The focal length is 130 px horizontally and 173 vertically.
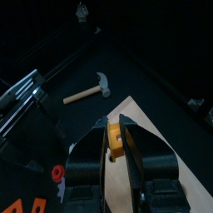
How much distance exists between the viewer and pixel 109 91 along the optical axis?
42.3 cm

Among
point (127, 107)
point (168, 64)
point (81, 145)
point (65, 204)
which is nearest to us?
point (65, 204)

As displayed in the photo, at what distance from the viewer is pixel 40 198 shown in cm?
31.7

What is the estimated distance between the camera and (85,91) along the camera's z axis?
0.439 m

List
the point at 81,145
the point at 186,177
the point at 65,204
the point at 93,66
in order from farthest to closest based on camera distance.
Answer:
the point at 93,66, the point at 186,177, the point at 81,145, the point at 65,204

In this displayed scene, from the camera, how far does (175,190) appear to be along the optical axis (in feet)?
0.223

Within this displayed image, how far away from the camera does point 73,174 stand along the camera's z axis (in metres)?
0.070

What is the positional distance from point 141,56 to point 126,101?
241 millimetres

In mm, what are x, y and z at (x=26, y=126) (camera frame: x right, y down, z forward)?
(-263, 51, 421)

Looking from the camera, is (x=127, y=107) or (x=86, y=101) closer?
(x=127, y=107)

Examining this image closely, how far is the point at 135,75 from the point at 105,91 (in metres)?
0.124

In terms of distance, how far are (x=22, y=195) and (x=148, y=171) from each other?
0.379 metres

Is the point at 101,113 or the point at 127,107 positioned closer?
the point at 127,107

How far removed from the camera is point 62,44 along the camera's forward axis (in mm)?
579

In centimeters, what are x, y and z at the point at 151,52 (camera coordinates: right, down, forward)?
(14.0, -12.9, 41.7)

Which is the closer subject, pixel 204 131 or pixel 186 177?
pixel 186 177

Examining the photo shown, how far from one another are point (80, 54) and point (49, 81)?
0.147 m

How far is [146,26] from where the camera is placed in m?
0.387

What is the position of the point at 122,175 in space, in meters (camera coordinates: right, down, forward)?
(0.027, 0.091, 0.228)

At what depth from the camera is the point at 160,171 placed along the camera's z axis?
71mm

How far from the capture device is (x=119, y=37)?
514mm

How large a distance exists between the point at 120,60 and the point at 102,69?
0.074 m
